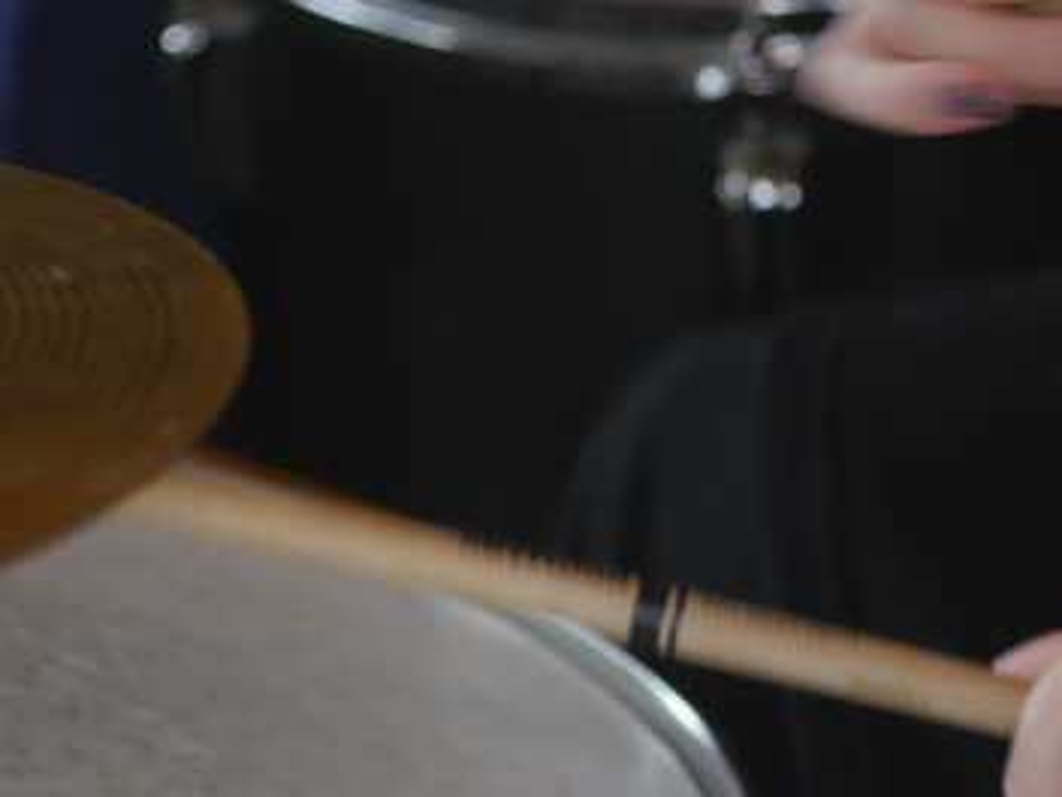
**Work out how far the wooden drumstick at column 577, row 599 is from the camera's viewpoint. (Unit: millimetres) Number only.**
681

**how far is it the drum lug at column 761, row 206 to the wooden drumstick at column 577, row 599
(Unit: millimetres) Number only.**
339

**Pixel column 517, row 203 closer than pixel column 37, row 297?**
no

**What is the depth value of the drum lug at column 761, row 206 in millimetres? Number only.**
998

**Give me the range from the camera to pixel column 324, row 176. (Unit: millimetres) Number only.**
1070

